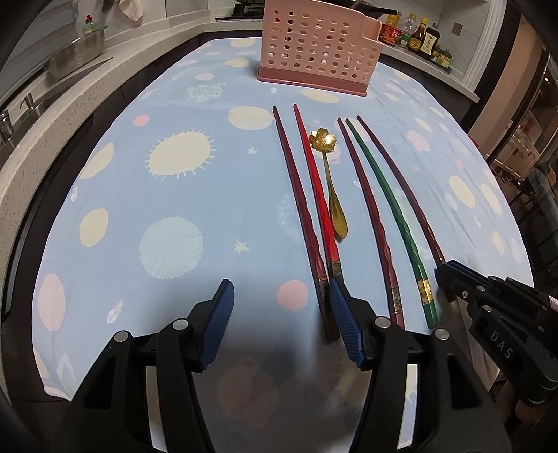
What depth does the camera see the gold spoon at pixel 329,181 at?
176 millimetres.
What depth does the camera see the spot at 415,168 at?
206 millimetres.
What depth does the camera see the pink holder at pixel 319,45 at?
219 millimetres.
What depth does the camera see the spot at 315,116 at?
227 millimetres.
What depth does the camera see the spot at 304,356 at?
106 millimetres.
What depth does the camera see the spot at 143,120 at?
197 millimetres.
